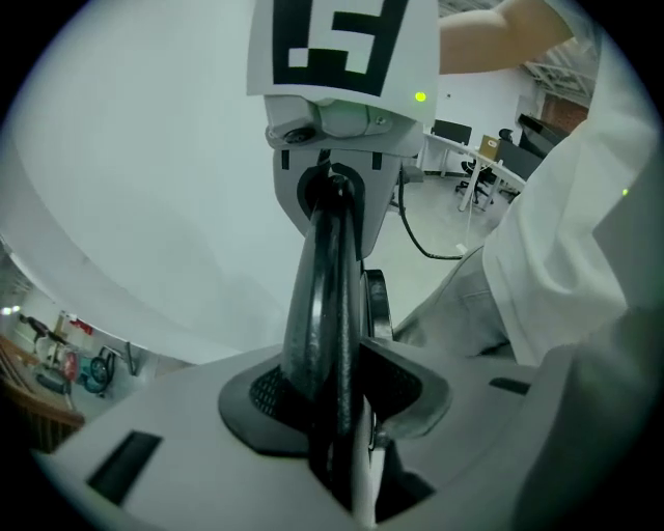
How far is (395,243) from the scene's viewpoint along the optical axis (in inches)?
56.01

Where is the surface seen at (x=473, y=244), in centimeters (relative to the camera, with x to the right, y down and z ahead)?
(143.6, -19.1, 130.1)

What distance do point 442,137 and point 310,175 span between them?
2.521 m

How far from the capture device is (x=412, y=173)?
6.953 ft

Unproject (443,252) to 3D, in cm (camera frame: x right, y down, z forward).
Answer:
(101.5, -9.5, 128.8)

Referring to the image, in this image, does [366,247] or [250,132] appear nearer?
[366,247]

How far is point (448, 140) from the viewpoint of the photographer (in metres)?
1.395

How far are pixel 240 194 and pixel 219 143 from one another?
0.133 meters

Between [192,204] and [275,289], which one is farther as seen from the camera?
[275,289]

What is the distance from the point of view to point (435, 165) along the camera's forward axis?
2209mm

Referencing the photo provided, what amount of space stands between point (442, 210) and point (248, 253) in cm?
216.2

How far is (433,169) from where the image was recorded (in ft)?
7.447

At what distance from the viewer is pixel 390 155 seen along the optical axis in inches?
3.70

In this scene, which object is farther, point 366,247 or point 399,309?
point 399,309

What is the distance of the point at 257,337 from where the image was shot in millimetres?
344

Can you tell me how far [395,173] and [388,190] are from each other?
1.3cm

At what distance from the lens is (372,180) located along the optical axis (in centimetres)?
10.8
